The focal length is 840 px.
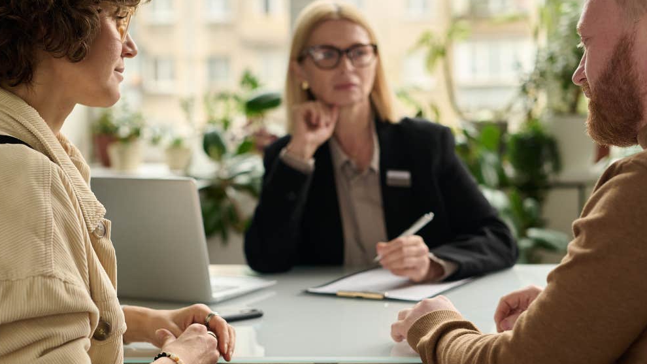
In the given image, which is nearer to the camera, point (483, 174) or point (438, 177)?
point (438, 177)

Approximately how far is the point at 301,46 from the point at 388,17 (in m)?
1.33

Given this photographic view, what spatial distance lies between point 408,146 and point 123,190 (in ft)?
3.15

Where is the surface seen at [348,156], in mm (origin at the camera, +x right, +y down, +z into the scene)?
(76, -77, 2535)

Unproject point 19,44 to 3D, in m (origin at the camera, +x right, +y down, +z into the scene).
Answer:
(-0.42, -0.19, 1.18)

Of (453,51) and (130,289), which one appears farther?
(453,51)

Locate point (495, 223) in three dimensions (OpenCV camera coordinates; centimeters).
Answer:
(47, 11, 227)

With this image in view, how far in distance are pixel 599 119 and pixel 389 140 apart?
3.93 feet

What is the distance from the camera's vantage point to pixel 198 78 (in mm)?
3931

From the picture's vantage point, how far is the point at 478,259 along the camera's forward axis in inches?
80.9

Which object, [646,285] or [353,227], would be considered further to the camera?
[353,227]

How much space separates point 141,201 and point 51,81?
0.55m

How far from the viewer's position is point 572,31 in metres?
3.43

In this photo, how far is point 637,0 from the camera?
1.17 meters

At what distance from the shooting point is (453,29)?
12.2 feet

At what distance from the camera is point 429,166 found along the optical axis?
2399 millimetres

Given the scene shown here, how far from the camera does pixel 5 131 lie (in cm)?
116

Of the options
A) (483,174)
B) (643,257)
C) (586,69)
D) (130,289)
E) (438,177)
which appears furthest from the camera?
(483,174)

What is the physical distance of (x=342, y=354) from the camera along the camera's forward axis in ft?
4.78

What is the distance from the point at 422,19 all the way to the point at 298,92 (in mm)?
1371

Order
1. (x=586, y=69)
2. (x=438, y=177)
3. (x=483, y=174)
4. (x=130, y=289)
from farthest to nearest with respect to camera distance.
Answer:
(x=483, y=174), (x=438, y=177), (x=130, y=289), (x=586, y=69)

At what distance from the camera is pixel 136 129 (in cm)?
379

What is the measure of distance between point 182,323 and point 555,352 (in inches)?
28.8
